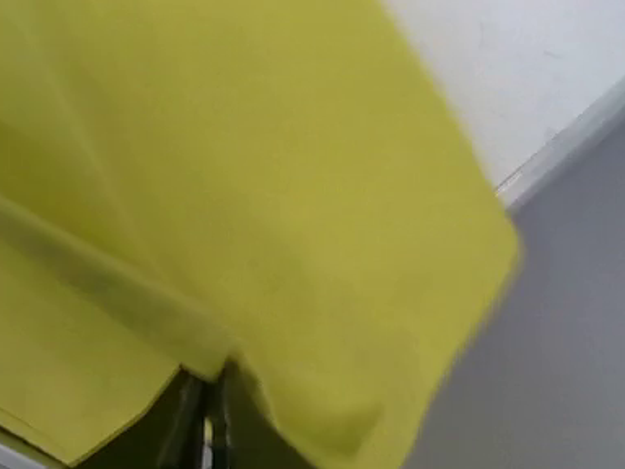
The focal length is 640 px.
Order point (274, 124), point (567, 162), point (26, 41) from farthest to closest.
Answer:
point (567, 162) > point (274, 124) > point (26, 41)

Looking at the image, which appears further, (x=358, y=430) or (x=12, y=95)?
(x=358, y=430)

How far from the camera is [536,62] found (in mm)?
232

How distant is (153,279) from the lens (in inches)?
8.51

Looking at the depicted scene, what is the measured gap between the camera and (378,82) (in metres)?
0.221

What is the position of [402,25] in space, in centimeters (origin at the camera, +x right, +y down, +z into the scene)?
(2.8, -6.6, 21.5)

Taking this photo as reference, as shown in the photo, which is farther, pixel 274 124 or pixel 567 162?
pixel 567 162

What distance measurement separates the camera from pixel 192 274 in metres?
0.220

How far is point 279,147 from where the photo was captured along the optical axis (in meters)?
0.218

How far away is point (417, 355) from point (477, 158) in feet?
0.257

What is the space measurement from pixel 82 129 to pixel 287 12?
0.073 m

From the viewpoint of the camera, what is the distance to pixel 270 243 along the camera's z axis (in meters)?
0.227

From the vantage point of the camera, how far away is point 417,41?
0.218 meters

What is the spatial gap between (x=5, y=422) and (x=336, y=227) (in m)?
0.152

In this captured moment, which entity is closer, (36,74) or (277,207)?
(36,74)

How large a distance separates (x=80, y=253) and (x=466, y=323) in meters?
0.153

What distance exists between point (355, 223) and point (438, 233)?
0.114 feet

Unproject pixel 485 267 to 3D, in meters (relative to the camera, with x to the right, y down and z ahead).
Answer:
(0.068, 0.014, 0.261)

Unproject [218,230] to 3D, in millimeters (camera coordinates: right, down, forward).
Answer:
(-33, -1, 220)

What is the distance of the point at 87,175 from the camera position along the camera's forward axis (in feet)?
0.664

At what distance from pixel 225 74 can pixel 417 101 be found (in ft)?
0.219

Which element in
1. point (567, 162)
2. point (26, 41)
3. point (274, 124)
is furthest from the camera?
point (567, 162)

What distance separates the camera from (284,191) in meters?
0.224
